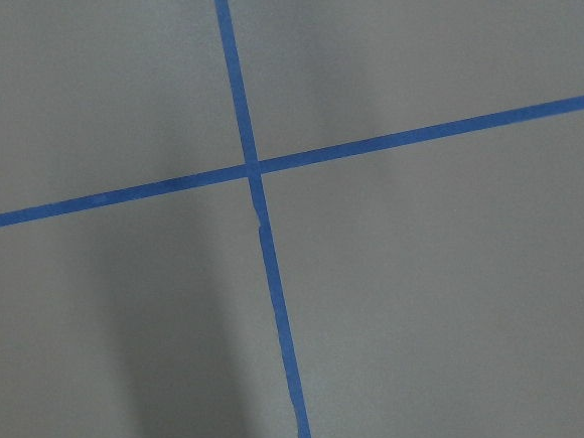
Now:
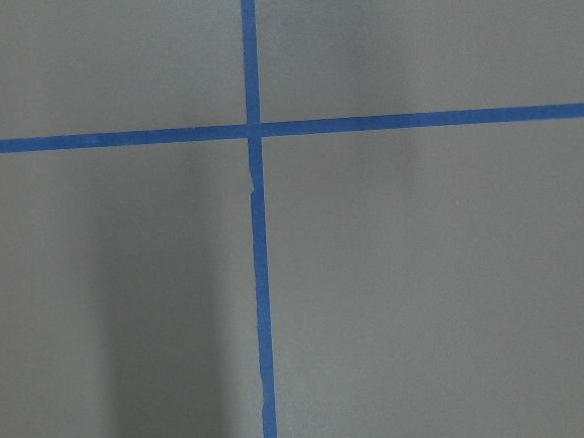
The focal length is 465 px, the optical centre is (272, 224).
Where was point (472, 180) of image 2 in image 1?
[464, 187]
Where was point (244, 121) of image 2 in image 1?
[242, 161]
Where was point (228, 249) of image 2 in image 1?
[243, 284]
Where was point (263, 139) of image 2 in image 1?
[262, 176]
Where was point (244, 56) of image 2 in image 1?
[234, 101]
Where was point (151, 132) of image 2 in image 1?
[156, 184]
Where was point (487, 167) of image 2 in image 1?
[477, 173]
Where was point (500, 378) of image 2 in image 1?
[520, 370]
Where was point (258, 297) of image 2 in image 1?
[278, 326]
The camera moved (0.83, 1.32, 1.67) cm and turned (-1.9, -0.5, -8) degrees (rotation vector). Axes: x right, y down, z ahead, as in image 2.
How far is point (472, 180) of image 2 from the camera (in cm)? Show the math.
Same point in image 1: (464, 187)
Lens distortion: small
With the camera's turn undone = (464, 187) rotated by (1.9, 0.5, 8) degrees = (474, 199)
Parallax in y = 199 − 180 = 19 px
Pixels from centre = 199 − 224 = -25 px
Depth = (focal length × move down − pixels from centre × move ahead) ÷ parallax = (465 × 1.32 − (-25) × 1.67) ÷ 19 = (613.8 − (-41.75)) ÷ 19 = 655.55 ÷ 19 = 34.5 cm
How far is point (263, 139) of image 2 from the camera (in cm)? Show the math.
Same point in image 1: (262, 176)
Lens distortion: small
With the camera's turn undone = (262, 176) rotated by (1.9, 0.5, 8) degrees = (274, 160)
Parallax in y = 160 − 139 = 21 px
Pixels from centre = 160 − 224 = -64 px
Depth = (focal length × move down − pixels from centre × move ahead) ÷ parallax = (465 × 1.32 − (-64) × 1.67) ÷ 21 = (613.8 − (-106.88)) ÷ 21 = 720.68 ÷ 21 = 34.3 cm
